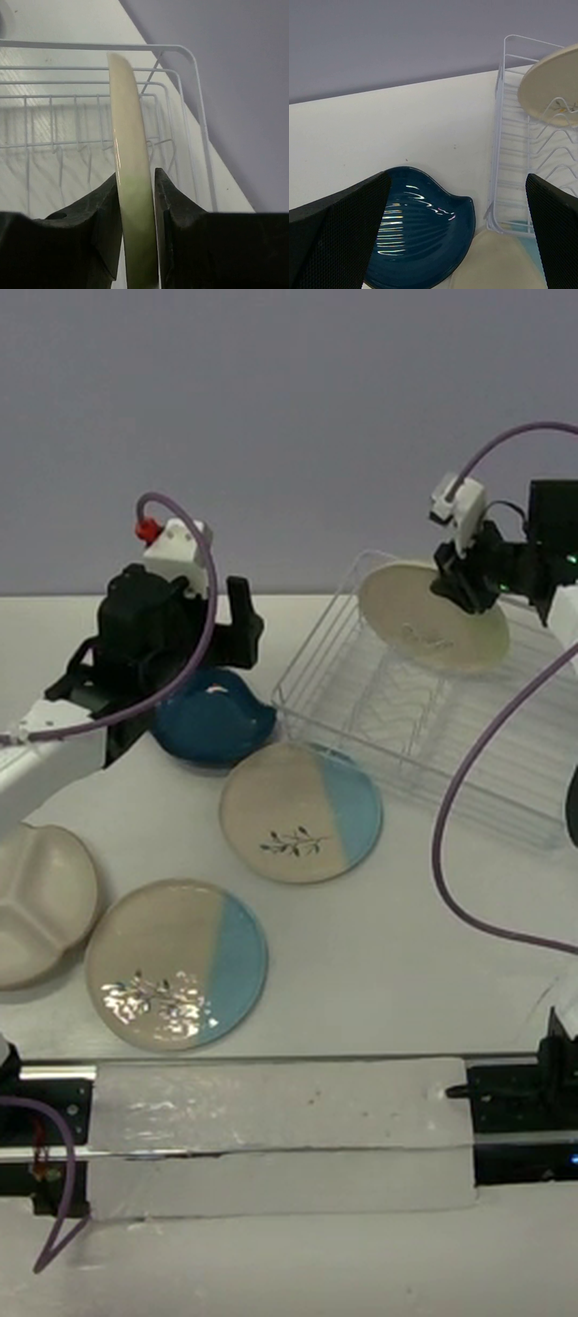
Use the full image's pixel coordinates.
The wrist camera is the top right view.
> Left of the end effector or right of it, where's the blue leaf dish located at (x=418, y=233)?
Hmm, left.
